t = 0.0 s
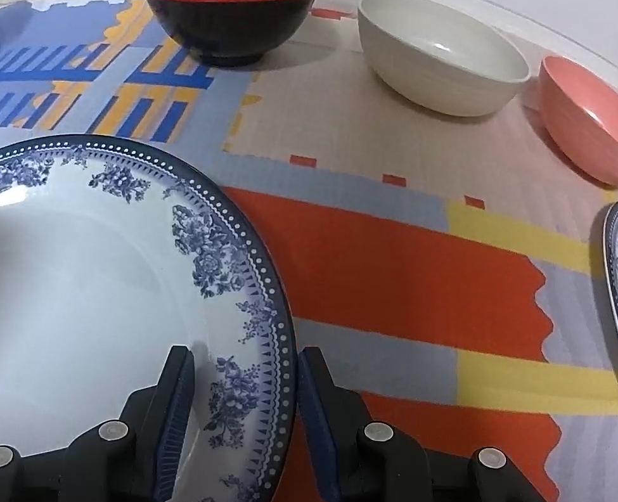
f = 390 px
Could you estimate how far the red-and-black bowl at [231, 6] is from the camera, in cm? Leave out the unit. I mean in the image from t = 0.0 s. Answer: 17.9
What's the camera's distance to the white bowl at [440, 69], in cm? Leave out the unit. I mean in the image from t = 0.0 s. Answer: 19.4
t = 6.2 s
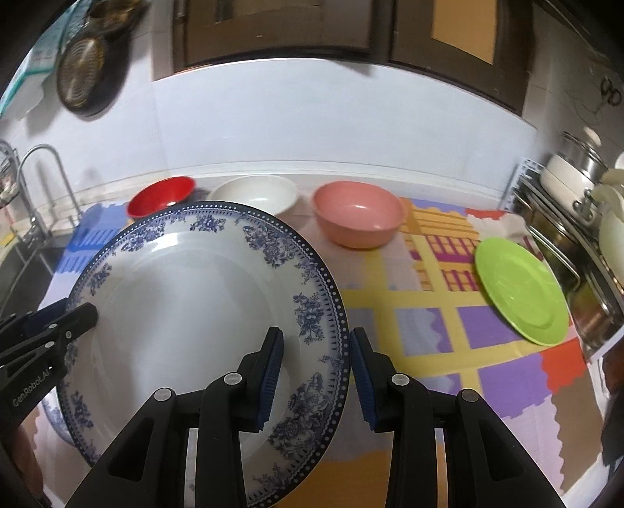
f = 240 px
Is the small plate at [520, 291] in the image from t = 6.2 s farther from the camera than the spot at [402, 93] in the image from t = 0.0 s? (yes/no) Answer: Yes.
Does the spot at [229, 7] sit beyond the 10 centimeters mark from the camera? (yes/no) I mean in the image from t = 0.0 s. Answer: Yes.
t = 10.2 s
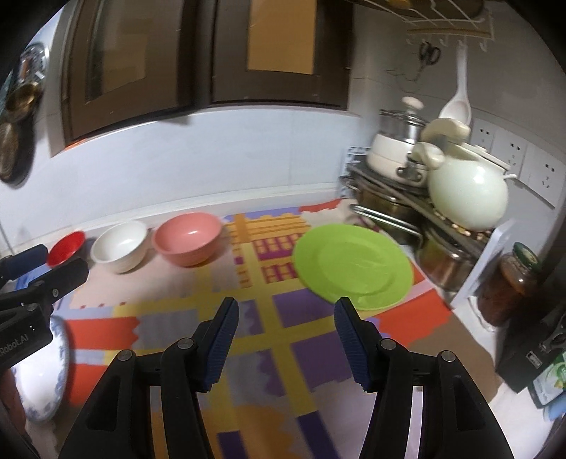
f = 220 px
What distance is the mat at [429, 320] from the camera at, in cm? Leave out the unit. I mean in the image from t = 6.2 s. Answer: 24.4
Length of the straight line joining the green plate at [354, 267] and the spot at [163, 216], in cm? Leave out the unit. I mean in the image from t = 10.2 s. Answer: 40.4
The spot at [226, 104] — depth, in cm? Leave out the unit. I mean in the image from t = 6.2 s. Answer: 29.8
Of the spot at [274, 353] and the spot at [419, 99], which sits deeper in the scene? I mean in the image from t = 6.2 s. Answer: spot at [419, 99]
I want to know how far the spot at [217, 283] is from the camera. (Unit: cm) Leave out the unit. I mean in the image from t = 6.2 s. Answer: 13.6
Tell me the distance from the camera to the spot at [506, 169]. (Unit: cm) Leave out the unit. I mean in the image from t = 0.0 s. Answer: 22.7
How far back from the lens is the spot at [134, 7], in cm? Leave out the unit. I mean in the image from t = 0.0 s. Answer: 28.3
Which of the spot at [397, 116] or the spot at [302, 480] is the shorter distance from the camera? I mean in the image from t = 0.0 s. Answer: spot at [302, 480]
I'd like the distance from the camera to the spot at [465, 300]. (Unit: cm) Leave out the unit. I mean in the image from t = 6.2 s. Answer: 26.5
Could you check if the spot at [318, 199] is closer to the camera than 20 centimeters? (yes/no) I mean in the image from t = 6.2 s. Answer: No.
